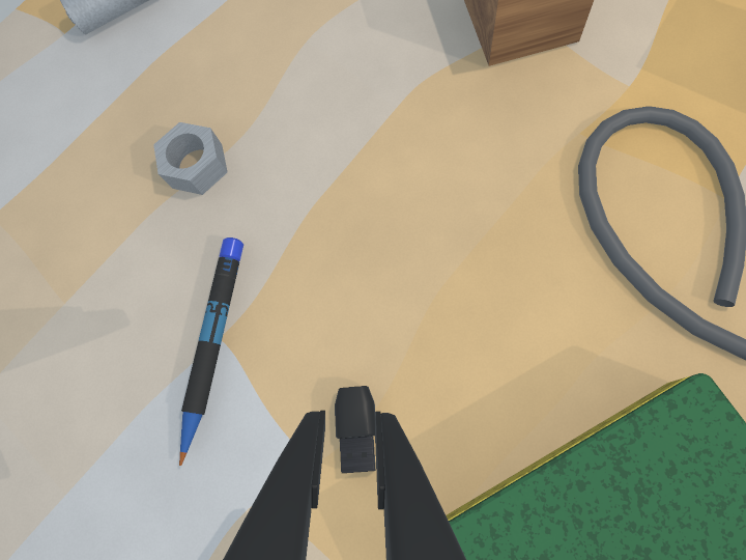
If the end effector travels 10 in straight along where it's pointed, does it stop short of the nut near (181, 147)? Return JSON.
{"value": false}
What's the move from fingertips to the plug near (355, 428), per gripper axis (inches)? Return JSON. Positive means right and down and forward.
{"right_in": 0.0, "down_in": 1.7, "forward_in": 2.3}
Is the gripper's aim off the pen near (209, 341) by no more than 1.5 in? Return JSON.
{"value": false}
